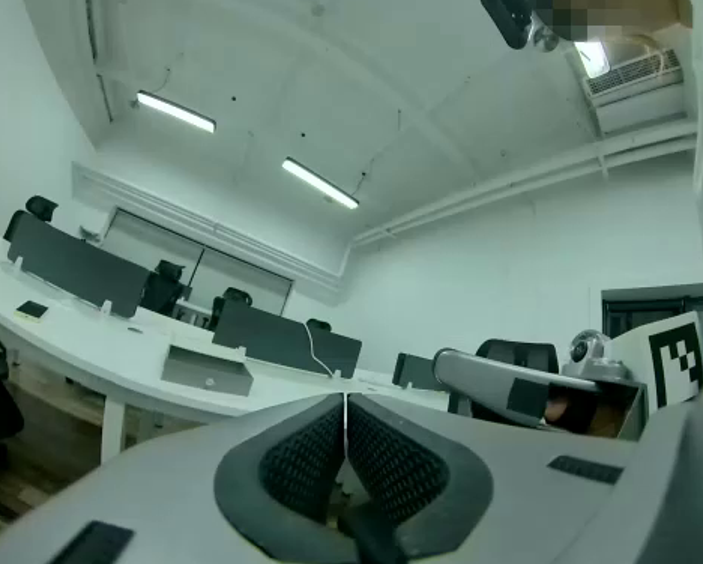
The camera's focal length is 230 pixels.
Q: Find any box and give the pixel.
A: column 206, row 369
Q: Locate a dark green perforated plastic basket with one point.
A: dark green perforated plastic basket not visible
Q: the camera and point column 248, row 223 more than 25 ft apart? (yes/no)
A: no
